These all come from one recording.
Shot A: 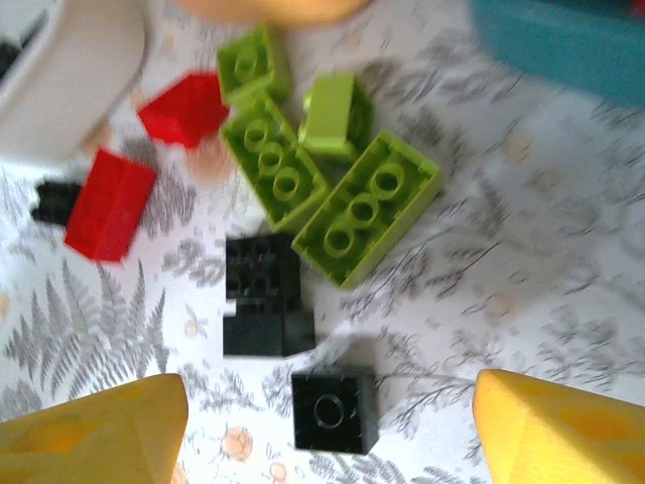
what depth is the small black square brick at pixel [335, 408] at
~0.161m

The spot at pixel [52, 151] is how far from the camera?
~0.260m

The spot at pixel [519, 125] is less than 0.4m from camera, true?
Yep

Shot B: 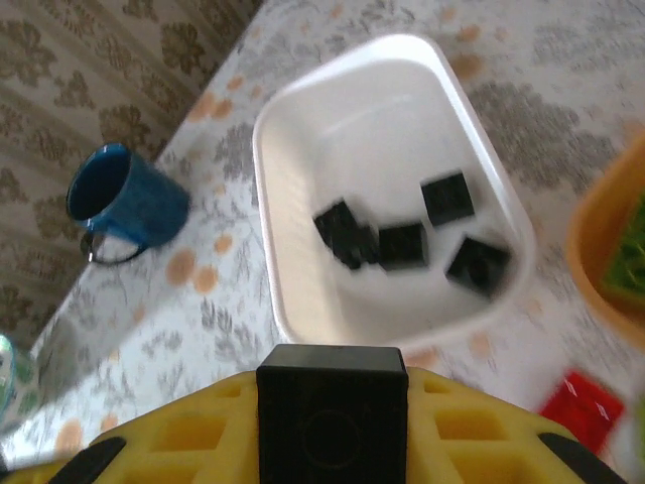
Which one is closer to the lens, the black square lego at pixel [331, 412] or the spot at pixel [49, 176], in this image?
The black square lego at pixel [331, 412]

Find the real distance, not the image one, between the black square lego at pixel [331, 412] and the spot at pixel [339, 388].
~0.005m

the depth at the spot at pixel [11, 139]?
~0.442m

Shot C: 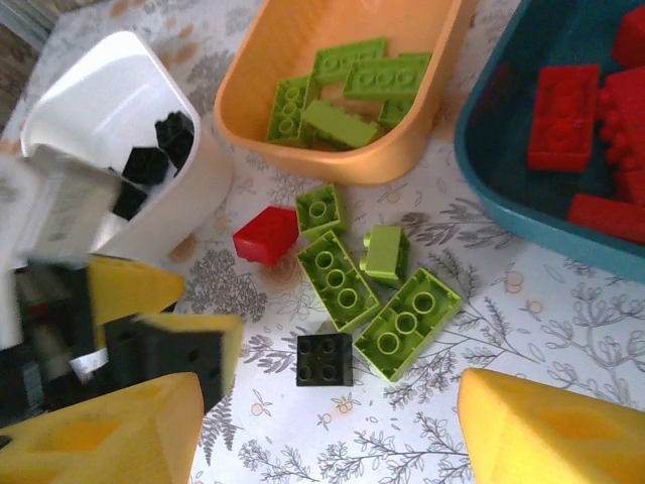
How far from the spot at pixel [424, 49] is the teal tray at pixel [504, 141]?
~0.115m

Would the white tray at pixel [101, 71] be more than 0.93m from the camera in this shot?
Nope

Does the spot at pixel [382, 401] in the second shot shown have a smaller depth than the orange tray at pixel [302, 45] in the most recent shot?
Yep

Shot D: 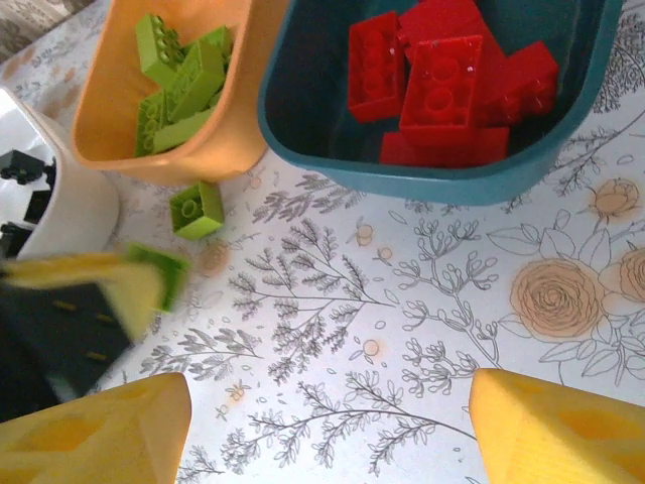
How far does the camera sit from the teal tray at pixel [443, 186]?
~0.168m

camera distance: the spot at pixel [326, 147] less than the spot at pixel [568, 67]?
Nope

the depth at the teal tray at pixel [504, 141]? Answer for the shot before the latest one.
~0.262m

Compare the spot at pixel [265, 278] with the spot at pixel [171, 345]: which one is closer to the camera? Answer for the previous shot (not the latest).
The spot at pixel [171, 345]

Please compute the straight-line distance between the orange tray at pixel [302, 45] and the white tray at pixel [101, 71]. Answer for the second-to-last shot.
~0.230m

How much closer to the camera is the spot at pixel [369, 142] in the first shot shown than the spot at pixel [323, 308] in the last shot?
0.052m

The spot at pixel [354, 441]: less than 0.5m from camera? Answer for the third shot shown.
Yep

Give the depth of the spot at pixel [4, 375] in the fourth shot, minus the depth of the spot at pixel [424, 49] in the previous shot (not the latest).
-0.168m

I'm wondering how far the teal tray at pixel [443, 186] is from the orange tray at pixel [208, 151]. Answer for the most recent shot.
~0.154m

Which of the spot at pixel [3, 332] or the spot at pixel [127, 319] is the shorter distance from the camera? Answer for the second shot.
The spot at pixel [127, 319]

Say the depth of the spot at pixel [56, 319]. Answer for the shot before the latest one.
~0.170m

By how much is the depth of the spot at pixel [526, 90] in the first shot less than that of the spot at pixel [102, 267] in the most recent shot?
0.031m

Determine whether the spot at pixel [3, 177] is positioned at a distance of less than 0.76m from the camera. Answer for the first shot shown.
Yep

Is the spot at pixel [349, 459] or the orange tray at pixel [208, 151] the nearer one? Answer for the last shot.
The spot at pixel [349, 459]

